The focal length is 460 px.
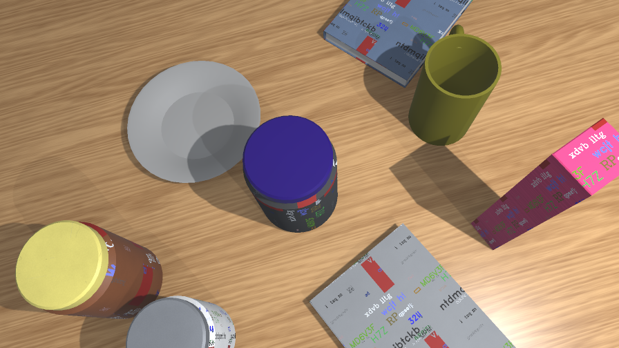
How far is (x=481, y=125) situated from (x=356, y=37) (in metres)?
0.181

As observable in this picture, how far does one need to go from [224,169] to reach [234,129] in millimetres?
57

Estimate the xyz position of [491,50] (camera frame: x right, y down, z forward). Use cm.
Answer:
(17.2, -11.7, 43.3)

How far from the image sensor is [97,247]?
36.9cm

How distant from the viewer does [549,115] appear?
526mm

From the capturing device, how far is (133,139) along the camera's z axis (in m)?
0.529

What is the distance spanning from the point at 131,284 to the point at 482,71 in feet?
1.302

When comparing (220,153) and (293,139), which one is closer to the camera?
(293,139)

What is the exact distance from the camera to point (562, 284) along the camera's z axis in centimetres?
46.4

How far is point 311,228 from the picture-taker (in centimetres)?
48.8

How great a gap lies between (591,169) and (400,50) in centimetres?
29.8

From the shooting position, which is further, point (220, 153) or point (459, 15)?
point (459, 15)

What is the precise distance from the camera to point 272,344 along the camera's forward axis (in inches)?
18.22

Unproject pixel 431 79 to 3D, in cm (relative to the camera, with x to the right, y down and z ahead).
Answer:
(11.3, -8.8, 42.6)

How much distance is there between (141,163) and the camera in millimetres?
517

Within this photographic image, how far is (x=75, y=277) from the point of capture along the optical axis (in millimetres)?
362

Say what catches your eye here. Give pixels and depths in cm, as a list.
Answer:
- jar [86, 272]: 36.3 cm
- plate [193, 121]: 54.8 cm
- mug [456, 75]: 50.1 cm

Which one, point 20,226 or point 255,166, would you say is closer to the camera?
point 255,166
